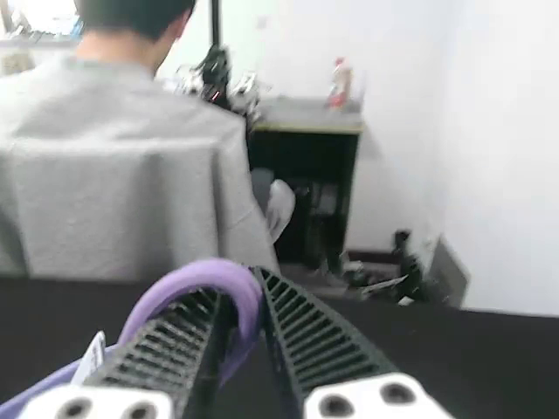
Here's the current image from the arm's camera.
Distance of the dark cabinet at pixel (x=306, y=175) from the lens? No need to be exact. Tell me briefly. I'd estimate 1684mm.
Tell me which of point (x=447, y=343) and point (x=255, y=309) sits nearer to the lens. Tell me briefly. The closer one is point (x=255, y=309).
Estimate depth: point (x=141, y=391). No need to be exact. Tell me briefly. 78mm, roughly.
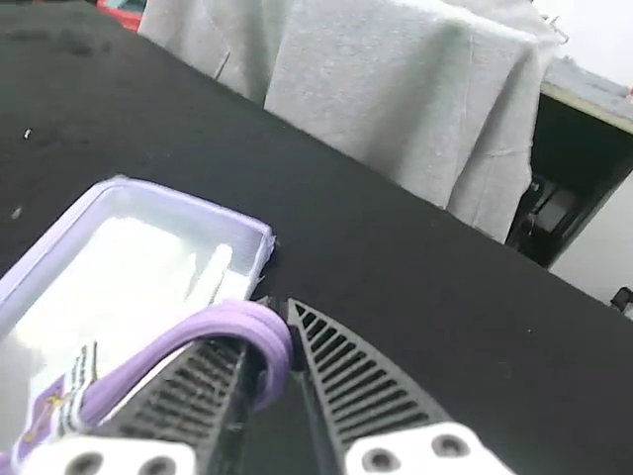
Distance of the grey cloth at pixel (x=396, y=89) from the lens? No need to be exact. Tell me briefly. I'd estimate 497mm.
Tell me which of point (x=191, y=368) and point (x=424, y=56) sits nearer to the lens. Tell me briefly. The closer one is point (x=191, y=368).
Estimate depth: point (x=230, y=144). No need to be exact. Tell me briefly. 439mm, roughly.
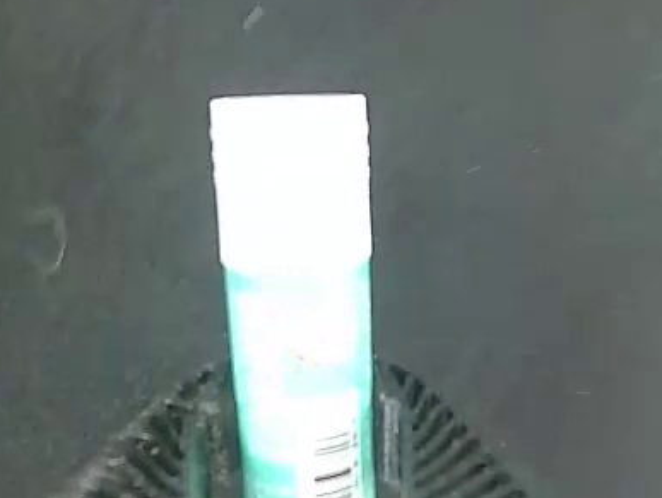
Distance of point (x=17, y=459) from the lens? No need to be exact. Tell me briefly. I'd estimate 155mm.
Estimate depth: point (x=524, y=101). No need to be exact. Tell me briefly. 198mm, roughly.
